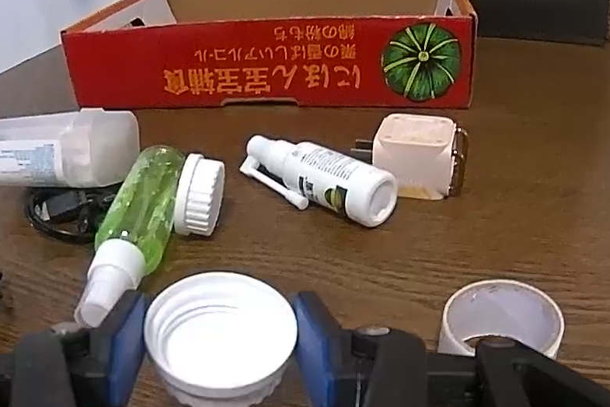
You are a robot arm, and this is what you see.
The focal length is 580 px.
Dragging both straight at the camera, does the tape roll seen at (x=514, y=310) reach it after the white nasal spray seen at (x=311, y=172)? -> no
Discarding the one that sits lower in the picture, which of the tape roll seen at (x=514, y=310) or the white nasal spray seen at (x=311, y=172) is kept? -> the white nasal spray
From this camera angle, which side of the tape roll seen at (x=514, y=310) should you avoid searching to find the white nasal spray seen at (x=311, y=172): left or right? -> right
Of the tape roll seen at (x=514, y=310) or the white lid seen at (x=221, y=334), which would a left-moving sweep hit last? -> the white lid
